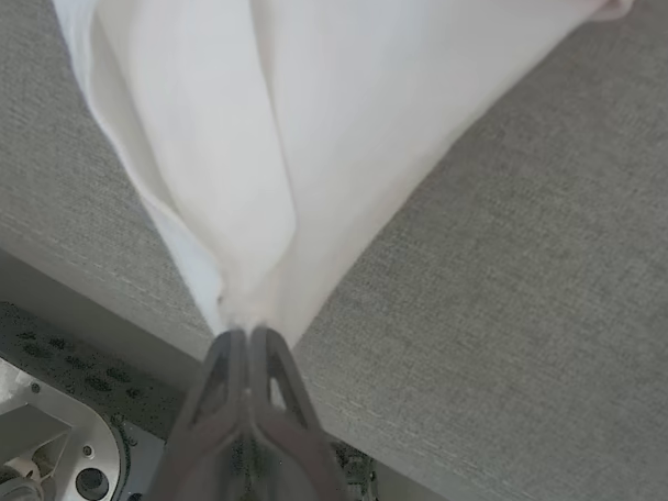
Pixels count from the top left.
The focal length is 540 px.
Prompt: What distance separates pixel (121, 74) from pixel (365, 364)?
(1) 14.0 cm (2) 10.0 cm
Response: 2

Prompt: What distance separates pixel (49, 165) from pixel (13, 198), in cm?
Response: 1.8 cm

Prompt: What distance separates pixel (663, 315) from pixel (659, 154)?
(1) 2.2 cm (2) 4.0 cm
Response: 2

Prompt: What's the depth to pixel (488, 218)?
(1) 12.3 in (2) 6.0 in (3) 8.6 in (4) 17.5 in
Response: 2

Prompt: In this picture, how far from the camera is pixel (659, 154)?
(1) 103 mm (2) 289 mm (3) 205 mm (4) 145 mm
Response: 4

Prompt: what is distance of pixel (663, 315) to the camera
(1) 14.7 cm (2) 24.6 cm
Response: 1

